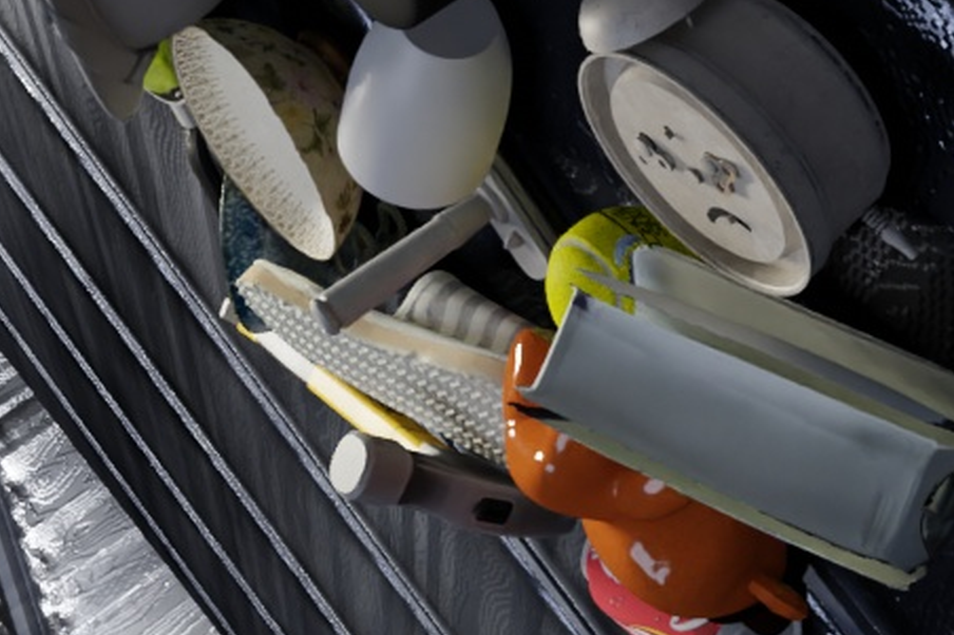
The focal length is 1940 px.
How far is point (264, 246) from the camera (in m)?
1.101
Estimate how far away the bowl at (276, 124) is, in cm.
102.3
